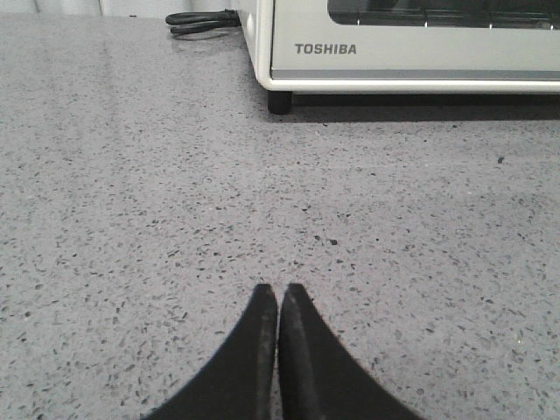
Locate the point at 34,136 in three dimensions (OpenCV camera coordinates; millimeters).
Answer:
(-158, -36, 279)

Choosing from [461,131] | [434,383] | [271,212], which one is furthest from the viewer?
[461,131]

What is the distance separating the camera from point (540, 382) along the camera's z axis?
0.149 metres

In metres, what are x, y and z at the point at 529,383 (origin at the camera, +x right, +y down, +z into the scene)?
(0.085, 0.065, 0.148)

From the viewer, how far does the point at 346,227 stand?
212mm

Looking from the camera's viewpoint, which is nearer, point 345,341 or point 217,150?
point 345,341

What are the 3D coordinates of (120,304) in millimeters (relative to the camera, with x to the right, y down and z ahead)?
(-64, 44, 172)

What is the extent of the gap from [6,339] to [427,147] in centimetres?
24.0

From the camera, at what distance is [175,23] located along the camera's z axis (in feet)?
1.663

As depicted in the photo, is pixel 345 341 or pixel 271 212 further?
pixel 271 212

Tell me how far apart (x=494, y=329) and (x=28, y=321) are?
0.178 metres

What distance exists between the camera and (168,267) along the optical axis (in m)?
0.189

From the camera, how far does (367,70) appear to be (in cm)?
29.5

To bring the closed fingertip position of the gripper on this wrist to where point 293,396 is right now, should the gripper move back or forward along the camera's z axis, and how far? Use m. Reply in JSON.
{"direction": "back", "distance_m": 0.046}

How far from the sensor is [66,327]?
0.163 meters

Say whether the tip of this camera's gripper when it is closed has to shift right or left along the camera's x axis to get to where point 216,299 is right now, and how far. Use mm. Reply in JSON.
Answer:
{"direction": "left", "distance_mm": 25}

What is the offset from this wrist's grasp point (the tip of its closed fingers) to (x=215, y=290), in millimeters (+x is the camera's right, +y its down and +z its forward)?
(-26, 8, 62)

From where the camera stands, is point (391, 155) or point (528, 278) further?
point (391, 155)

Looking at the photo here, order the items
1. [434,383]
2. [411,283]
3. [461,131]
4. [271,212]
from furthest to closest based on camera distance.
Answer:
[461,131] → [271,212] → [411,283] → [434,383]

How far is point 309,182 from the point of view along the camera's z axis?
0.243 meters

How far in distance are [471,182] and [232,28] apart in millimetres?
376

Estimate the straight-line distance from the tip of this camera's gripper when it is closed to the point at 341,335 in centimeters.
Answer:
5.6

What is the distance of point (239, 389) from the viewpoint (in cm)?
6.7

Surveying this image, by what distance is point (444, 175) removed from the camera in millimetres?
249

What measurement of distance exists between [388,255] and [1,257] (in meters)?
0.173

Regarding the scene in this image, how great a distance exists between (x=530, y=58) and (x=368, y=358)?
0.814 feet

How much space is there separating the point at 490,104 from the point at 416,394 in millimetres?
252
